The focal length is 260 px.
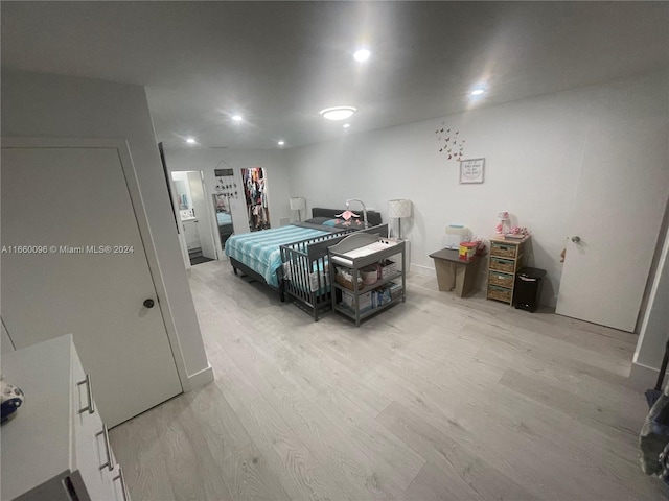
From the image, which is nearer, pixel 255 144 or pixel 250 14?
pixel 250 14

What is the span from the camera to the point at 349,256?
296cm

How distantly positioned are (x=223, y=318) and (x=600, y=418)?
3.65 meters

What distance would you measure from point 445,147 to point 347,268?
2269 millimetres

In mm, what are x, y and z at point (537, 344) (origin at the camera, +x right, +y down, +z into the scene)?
(1952, 908, 2531)

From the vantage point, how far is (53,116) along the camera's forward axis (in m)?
1.50

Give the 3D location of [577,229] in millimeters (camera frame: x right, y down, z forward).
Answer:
(2468, -218, 2678)

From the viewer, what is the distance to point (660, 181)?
7.39 ft

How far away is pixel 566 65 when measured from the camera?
196cm

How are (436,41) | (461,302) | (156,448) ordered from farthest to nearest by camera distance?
(461,302) > (156,448) > (436,41)

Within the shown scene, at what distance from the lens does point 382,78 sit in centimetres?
203

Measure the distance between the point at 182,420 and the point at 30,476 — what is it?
1.60m

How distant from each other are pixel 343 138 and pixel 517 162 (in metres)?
3.00

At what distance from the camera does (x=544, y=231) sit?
10.1ft

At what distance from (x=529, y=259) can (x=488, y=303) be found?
72cm

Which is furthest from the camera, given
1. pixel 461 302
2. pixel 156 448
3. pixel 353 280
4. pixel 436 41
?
pixel 461 302

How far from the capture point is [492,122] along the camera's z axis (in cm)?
321

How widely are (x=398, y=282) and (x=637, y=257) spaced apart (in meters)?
2.49

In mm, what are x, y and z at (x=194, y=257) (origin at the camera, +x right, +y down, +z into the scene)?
(-3422, 167, 6465)

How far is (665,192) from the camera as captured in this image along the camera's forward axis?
2.25 meters

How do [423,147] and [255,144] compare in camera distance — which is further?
[255,144]

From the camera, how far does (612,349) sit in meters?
2.41

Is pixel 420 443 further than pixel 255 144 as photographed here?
No
